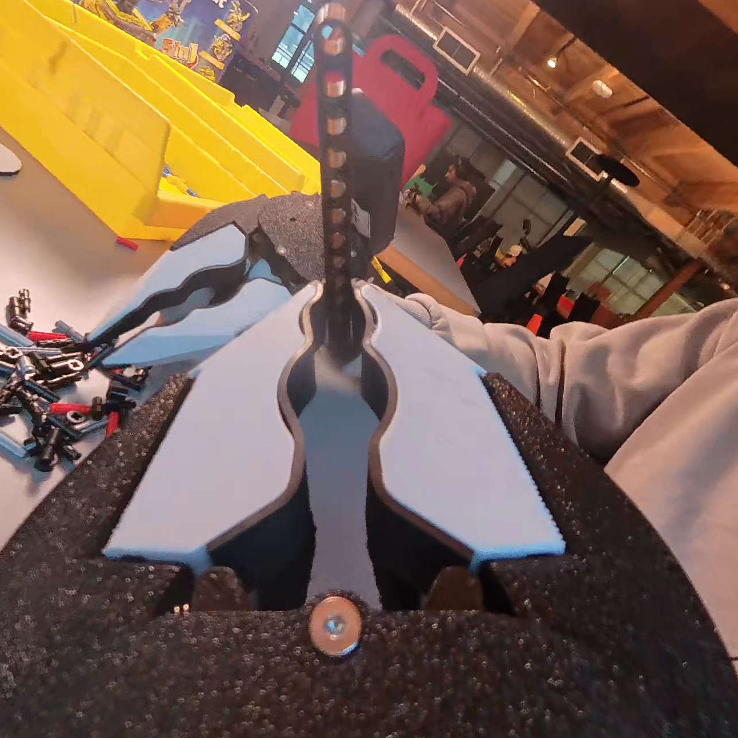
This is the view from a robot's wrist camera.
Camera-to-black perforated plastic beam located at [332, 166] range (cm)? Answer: ~10.1 cm
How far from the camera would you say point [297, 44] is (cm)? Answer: ~422.8 cm
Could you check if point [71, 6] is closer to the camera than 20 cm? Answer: Nope
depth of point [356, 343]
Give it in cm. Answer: ~13.6 cm
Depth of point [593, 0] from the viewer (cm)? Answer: ~327.9 cm
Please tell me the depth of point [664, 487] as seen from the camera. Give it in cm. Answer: ~33.0 cm
